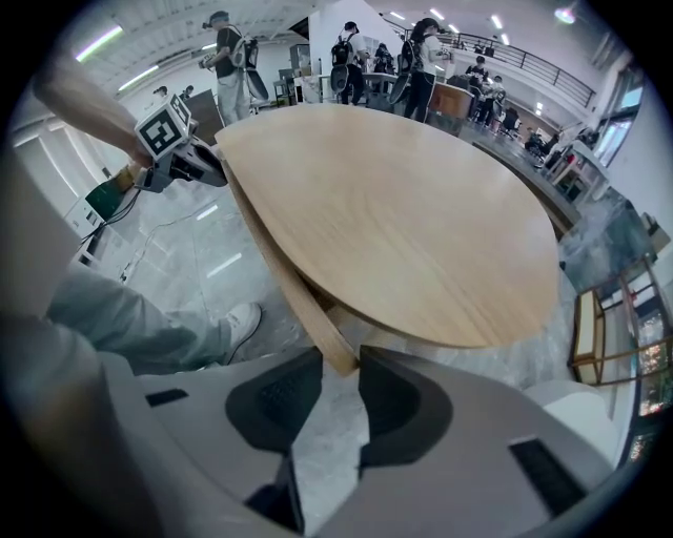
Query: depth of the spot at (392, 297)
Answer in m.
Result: 0.084
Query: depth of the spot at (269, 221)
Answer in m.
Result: 0.112
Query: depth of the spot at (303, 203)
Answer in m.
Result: 0.122
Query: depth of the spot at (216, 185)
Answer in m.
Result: 0.230
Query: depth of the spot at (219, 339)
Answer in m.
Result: 0.354
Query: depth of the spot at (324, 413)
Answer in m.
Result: 0.374
